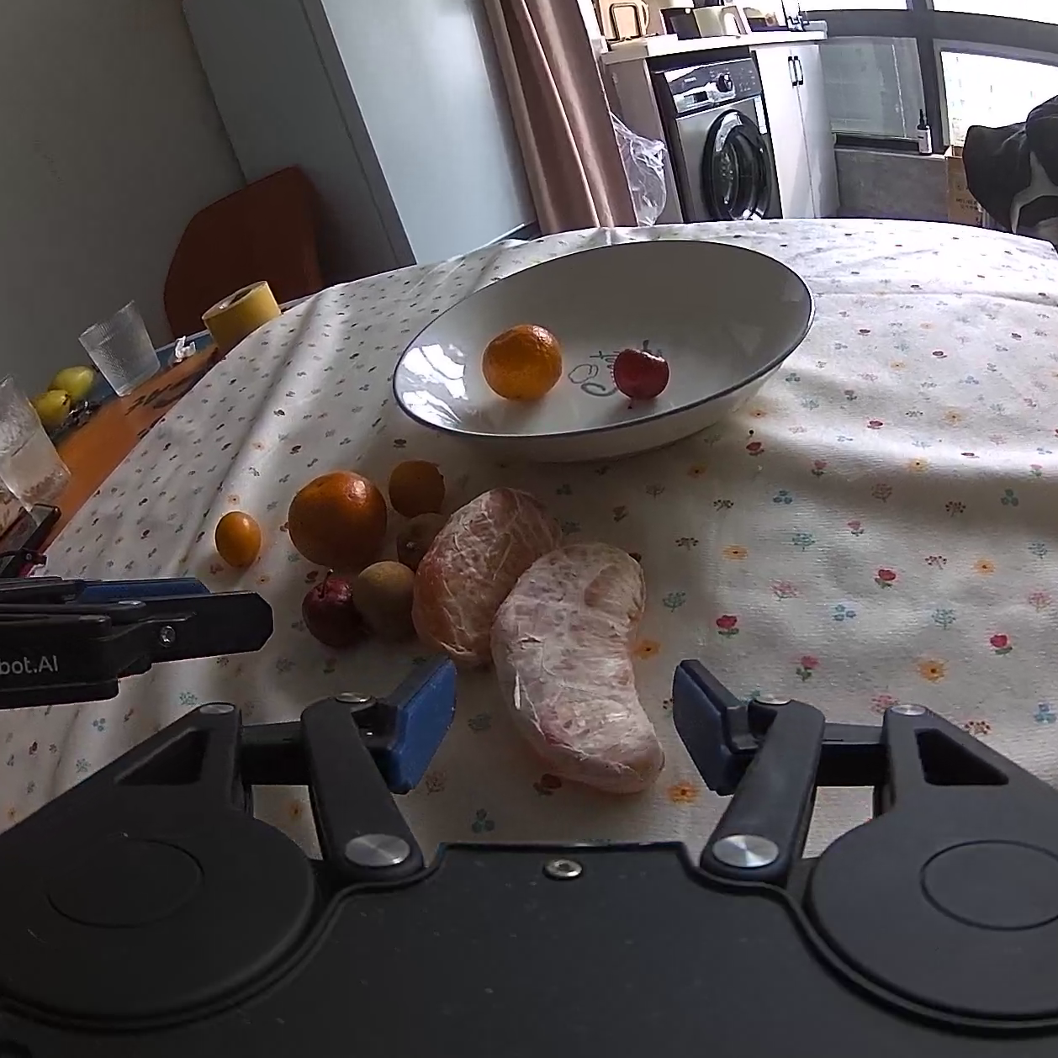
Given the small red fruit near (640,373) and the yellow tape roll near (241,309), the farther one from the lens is the yellow tape roll.
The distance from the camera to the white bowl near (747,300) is 30.5 cm.
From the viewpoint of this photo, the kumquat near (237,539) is 27.2 cm away.
